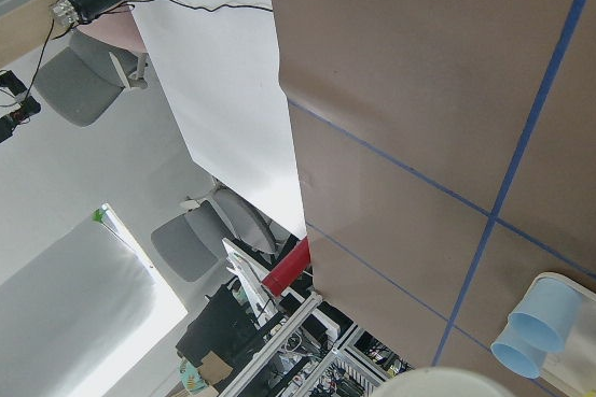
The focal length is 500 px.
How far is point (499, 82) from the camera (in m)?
0.544
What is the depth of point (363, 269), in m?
1.146
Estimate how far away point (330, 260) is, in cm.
125.3
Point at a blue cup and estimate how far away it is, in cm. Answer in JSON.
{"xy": [542, 318], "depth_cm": 64.3}
